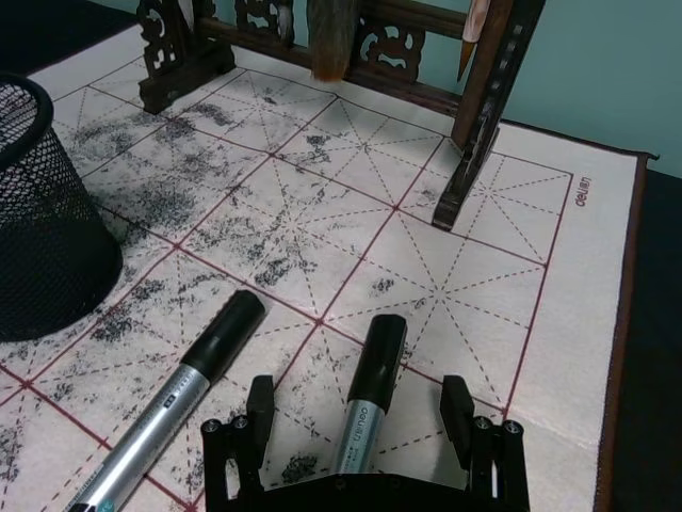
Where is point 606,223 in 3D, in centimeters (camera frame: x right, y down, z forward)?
(17.5, -2.1, 27.1)

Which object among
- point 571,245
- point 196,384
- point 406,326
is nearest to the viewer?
point 196,384

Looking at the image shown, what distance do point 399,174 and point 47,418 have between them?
0.804 ft

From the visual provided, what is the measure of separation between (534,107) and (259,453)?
33.2cm

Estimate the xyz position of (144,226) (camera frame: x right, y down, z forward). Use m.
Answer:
(-0.120, -0.018, 0.258)

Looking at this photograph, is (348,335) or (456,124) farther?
(456,124)

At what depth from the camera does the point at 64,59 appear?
388 millimetres

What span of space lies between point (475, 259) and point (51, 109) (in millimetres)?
225

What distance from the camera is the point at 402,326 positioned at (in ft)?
0.652

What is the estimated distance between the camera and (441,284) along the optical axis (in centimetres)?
23.9

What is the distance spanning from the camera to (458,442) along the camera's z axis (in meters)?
0.142

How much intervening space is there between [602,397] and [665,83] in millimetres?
234

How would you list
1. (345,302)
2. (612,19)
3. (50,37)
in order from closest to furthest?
1. (345,302)
2. (612,19)
3. (50,37)

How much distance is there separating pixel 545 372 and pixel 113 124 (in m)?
0.343

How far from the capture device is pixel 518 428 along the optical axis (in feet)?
0.436

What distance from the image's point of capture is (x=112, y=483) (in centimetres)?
15.8

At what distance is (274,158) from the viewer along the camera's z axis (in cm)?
30.5

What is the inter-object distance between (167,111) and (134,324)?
7.88 inches

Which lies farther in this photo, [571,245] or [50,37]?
[50,37]

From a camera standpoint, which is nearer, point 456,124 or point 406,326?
point 406,326

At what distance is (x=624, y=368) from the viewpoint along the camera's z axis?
206 millimetres

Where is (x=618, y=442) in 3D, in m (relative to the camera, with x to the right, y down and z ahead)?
(0.123, 0.082, 0.183)

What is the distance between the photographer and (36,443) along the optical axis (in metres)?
0.178
